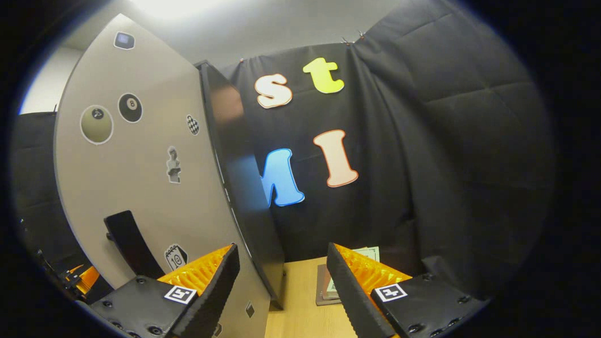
Query: Could you work out the distance between point (372, 175) and point (333, 260), in inches? Round it. Leave out the unit.
Result: 33
Query: What depth does the camera see point (247, 95) at, in inches? Round it. Leave out the unit.
Result: 36
Query: Determine whether point (433, 146) is located at a distance greater than 12 inches from the camera. True or false?
Result: True
